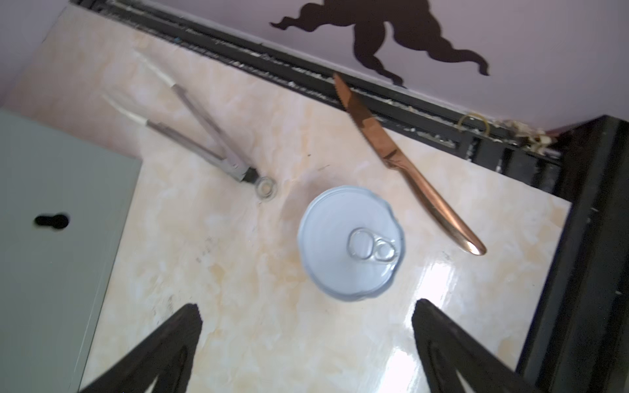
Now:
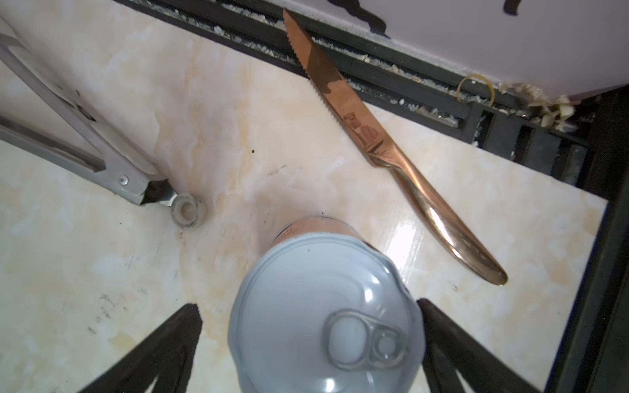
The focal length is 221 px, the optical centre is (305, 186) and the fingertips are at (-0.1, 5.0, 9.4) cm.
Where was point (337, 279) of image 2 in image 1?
[357, 213]
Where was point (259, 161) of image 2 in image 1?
[313, 162]
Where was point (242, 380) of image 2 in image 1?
[305, 267]
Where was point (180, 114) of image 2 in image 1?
[267, 131]
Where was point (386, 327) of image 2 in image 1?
[385, 240]
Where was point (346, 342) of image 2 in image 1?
[361, 246]
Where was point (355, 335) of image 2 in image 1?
[366, 243]
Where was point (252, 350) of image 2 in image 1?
[309, 250]
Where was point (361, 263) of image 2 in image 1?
[372, 204]
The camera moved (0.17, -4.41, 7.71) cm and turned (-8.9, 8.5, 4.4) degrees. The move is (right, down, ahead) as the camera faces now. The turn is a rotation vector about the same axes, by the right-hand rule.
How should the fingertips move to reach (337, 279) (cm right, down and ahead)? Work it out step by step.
Same point in image 1: (357, 213)
Lens distortion: small
Corrected for the turn = (357, 213) rotated by (8.9, -8.5, -4.4) degrees = (324, 176)
Parallax in y = 176 − 279 = -103 px
Pixels from centre = 176 − 186 = -10 px
Depth = (focal length × move down − pixels from centre × move ahead) ÷ parallax = (221 × (-4.41) − (-10) × 7.71) ÷ (-103) = (-974.61 − (-77.1)) ÷ (-103) = -897.51 ÷ (-103) = 8.7 cm
Right of the camera ≈ 1.3 cm
Down from the camera ≈ 3.5 cm
From the fingertips = (right, down, depth) − fingertips = (1.3, 3.5, 8.7) − (-0.1, 5.0, 9.4) = (1.4, -1.5, -0.7) cm
Between the fingers? maybe
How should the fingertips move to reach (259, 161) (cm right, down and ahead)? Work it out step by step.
Same point in image 1: (313, 162)
Lens distortion: small
Corrected for the turn = (313, 162) rotated by (8.9, -8.5, -4.4) degrees = (277, 127)
Parallax in y = 127 − 161 = -34 px
Pixels from centre = 127 − 186 = -59 px
Depth = (focal length × move down − pixels from centre × move ahead) ÷ parallax = (221 × (-4.41) − (-59) × 7.71) ÷ (-34) = (-974.61 − (-454.89)) ÷ (-34) = -519.72 ÷ (-34) = 15.3 cm
Right of the camera = (x − centre x) × depth ÷ focal length = (259 − 305) × 15.3 ÷ 221 = -3.2 cm
Down from the camera = (y − centre y) × depth ÷ focal length = (161 − 186) × 15.3 ÷ 221 = -1.7 cm
From the fingertips = (right, down, depth) − fingertips = (-3.2, -1.7, 15.3) − (-0.1, 5.0, 9.4) = (-3.1, -6.7, 5.9) cm
Between the fingers? no
